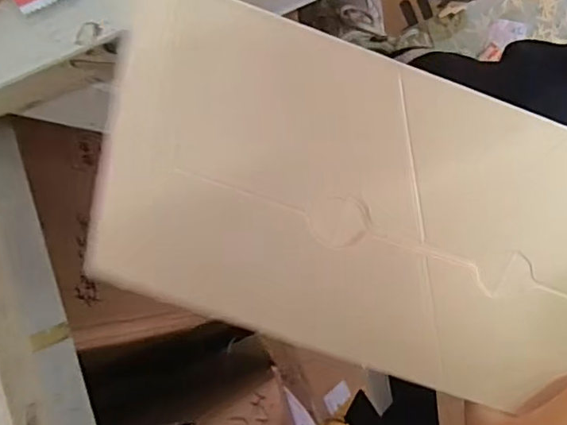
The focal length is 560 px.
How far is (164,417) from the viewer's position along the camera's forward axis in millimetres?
733

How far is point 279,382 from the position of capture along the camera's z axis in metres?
0.732

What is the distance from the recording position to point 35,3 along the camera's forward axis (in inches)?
12.10

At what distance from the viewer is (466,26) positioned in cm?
91.8

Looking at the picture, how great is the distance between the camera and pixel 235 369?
2.630 ft

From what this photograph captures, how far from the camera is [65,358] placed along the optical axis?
0.374 metres

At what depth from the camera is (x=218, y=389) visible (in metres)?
0.785

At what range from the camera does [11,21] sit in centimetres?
31.8

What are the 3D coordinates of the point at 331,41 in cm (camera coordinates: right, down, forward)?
(1.8, -5.9, 19.3)

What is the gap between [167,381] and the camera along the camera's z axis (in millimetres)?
741
